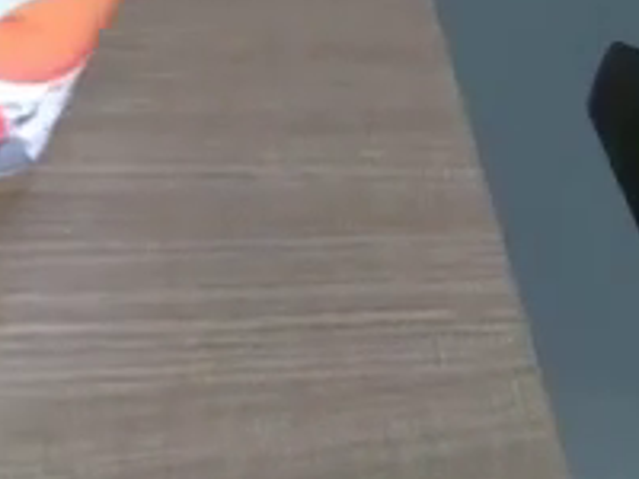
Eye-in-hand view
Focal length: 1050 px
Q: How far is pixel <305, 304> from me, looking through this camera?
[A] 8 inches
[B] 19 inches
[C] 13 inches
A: C
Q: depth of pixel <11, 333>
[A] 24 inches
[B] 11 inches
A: B
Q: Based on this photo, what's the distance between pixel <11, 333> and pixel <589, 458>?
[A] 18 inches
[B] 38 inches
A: B
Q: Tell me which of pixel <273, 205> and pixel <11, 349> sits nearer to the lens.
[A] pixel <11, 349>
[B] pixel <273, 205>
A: A
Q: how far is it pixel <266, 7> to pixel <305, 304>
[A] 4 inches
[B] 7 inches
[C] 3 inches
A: A
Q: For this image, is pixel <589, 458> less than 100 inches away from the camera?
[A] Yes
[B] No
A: A
